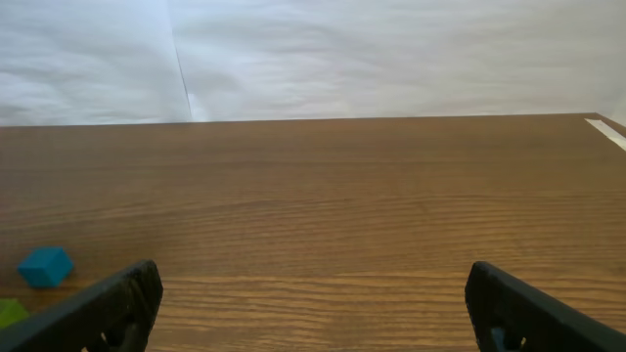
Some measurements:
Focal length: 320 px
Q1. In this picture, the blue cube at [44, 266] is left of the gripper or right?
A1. left

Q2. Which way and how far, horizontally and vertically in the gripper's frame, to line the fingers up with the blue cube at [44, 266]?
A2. 25.2 centimetres left, 13.8 centimetres down

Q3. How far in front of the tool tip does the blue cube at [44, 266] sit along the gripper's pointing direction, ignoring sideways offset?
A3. about 14.5 centimetres

